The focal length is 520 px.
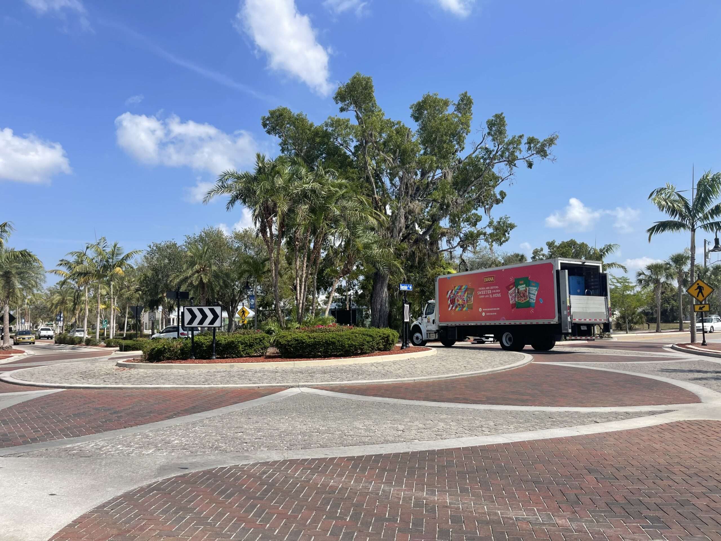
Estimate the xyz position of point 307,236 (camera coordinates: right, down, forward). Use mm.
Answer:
(-2176, -1403, 21266)

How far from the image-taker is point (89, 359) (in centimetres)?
2256

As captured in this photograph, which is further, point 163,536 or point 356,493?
point 356,493

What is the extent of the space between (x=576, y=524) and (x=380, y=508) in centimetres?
159

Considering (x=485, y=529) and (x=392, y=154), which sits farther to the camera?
(x=392, y=154)

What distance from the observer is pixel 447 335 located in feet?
90.0

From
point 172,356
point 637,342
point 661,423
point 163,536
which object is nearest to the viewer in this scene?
point 163,536

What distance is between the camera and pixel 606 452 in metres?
6.21

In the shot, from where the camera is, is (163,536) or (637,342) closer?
(163,536)

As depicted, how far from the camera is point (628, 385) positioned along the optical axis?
11836 millimetres

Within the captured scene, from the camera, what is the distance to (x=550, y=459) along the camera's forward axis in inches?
233

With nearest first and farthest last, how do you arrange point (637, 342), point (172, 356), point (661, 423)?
point (661, 423) < point (172, 356) < point (637, 342)

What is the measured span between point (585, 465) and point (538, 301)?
55.0 feet

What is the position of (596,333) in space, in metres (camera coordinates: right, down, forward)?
(16.24, 4.35, 35.72)

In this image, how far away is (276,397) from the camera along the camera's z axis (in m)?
10.6

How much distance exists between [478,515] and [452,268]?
38396 millimetres

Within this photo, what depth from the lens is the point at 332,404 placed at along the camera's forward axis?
9680 millimetres

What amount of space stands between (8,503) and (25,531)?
0.82 metres

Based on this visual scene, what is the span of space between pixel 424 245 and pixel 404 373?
21.4 metres

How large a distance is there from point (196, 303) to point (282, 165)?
22.3 metres

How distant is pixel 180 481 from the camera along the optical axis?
532cm

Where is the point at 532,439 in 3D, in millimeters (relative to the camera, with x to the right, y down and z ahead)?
(2293, 2248, 6918)

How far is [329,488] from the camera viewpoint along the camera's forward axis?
5.04 metres
